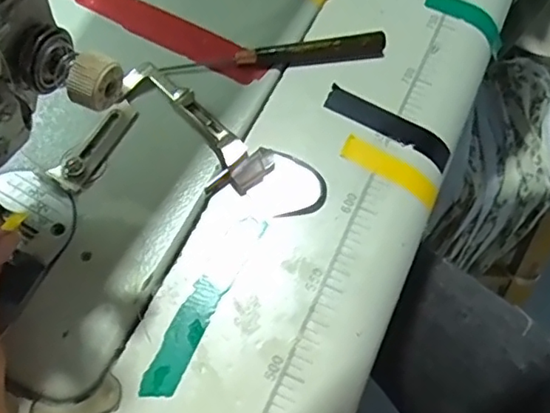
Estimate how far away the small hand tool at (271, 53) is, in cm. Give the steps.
Edges: (158, 69), (386, 43)
Actual span across the view ≈ 14.1 cm
Apparent span = √((386 − 158)² + (69 − 43)²) = 229 px
Focal length ≈ 580 px
Distance = focal length × actual span / apparent span = 580 × 14.1 / 229 = 35.7 cm
